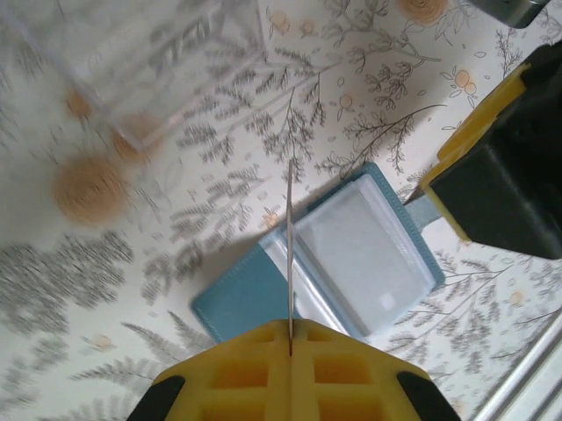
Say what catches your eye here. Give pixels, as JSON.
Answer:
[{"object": "transparent plastic tray", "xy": [140, 61]}]

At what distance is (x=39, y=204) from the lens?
199 millimetres

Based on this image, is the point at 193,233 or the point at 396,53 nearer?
the point at 193,233

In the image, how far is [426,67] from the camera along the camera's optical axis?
246 millimetres

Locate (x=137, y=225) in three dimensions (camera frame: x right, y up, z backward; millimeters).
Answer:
(-90, -9, -210)

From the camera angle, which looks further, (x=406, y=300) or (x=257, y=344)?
(x=406, y=300)

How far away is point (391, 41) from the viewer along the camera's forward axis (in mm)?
240

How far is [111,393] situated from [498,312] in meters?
0.280

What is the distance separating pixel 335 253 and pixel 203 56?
151 millimetres

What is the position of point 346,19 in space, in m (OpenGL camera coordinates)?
(0.043, 0.131, -0.233)

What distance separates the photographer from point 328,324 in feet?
0.745

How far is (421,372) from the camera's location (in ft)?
0.206

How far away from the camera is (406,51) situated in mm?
242

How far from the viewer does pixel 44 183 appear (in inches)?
7.86

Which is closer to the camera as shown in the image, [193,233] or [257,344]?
[257,344]

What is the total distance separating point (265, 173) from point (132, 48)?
11.1 cm

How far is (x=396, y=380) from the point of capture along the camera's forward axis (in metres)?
0.060
